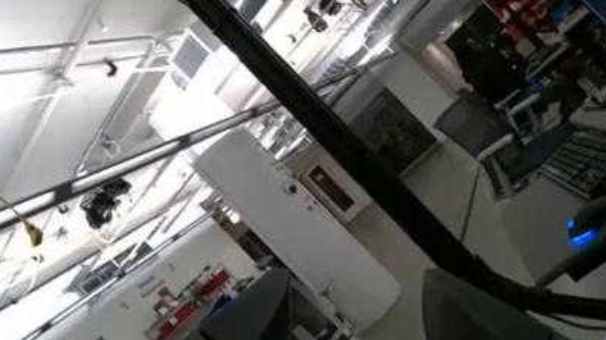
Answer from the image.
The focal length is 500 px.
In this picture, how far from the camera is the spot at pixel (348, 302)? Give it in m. Somewhere near 4.27 m.
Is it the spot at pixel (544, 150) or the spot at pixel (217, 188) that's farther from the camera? The spot at pixel (217, 188) is farther.
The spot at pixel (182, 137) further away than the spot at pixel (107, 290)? Nope
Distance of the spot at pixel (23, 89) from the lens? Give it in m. Maybe 3.18 m.
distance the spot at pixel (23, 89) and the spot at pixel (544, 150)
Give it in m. Roughly 3.21 m in a straight line.
